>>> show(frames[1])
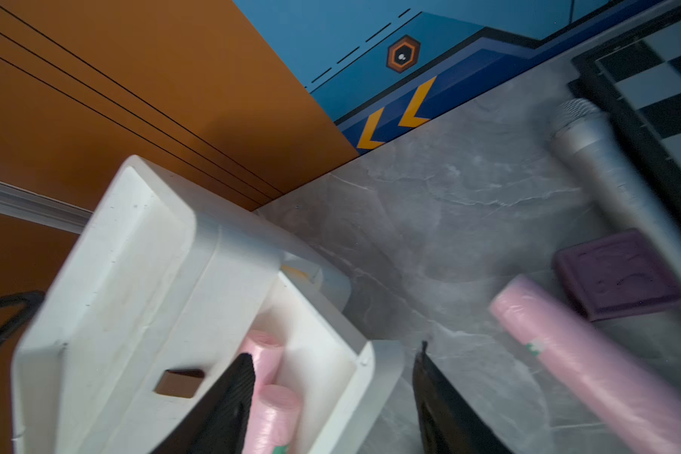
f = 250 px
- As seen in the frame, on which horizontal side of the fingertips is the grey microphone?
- Right
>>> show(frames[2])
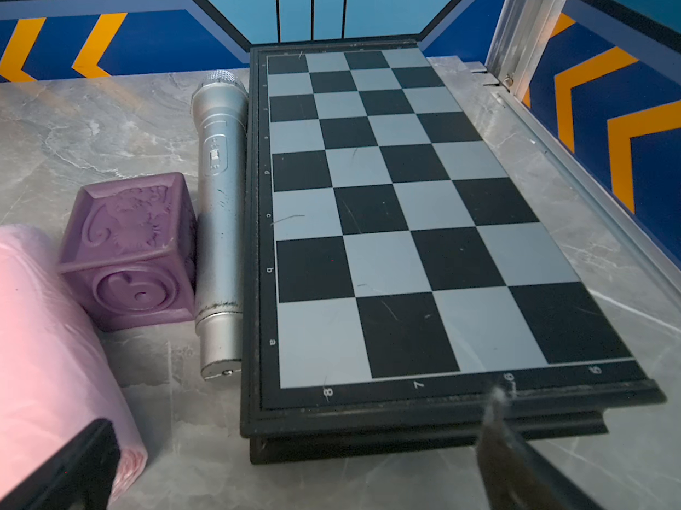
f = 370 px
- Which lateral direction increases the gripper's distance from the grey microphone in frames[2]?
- Right
